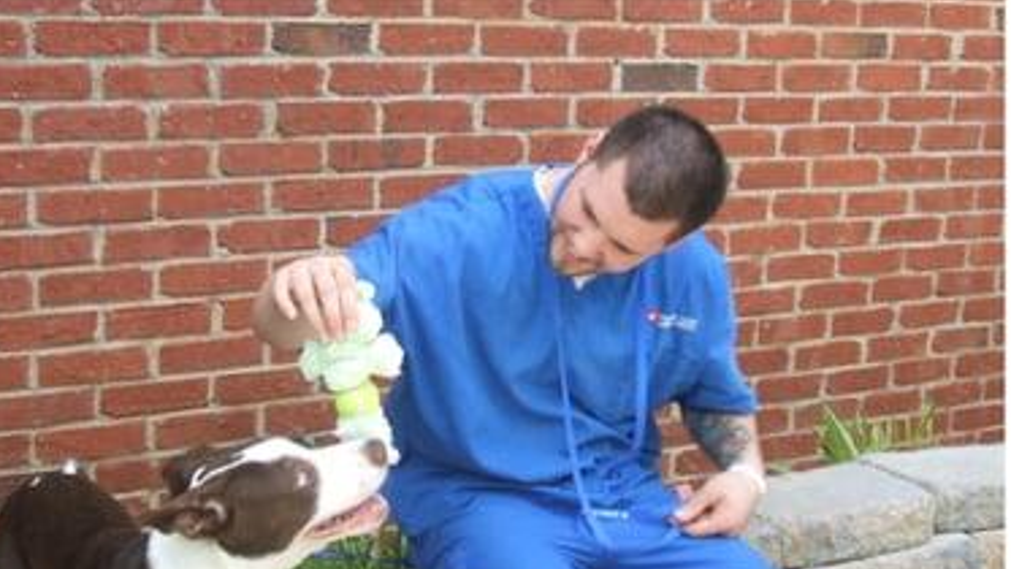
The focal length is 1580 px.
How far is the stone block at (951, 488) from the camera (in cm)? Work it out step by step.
Edges: (867, 461), (1004, 454)
Real size ≈ 37.4 cm
Apparent size = √((1004 − 867)² + (461 − 454)²) = 137 px
Distance = focal length × real size ÷ apparent size = 1580 × 37.4 ÷ 137 = 431.3 cm
